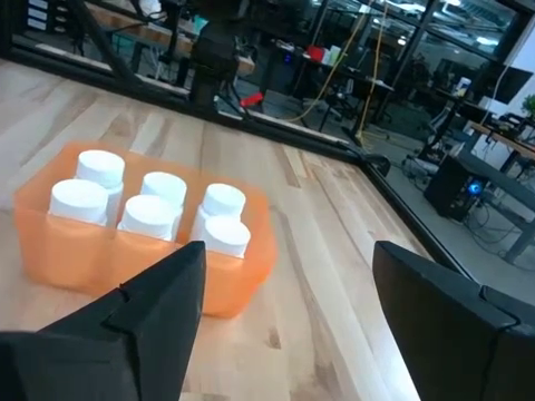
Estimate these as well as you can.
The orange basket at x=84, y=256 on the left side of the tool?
yes

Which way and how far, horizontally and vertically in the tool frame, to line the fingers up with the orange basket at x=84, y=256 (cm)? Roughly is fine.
13 centimetres left, 7 centimetres down.

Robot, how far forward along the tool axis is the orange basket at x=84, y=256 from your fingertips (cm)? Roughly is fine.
12 centimetres forward.

